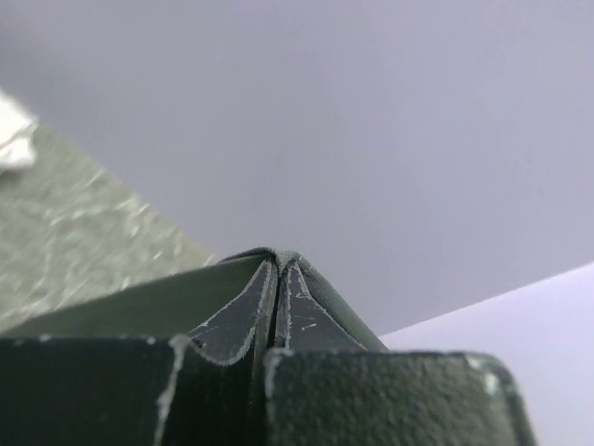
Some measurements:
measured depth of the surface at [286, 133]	68 cm
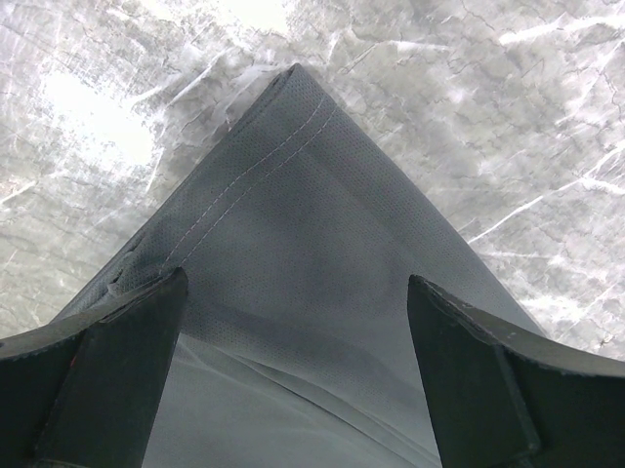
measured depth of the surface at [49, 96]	14 cm
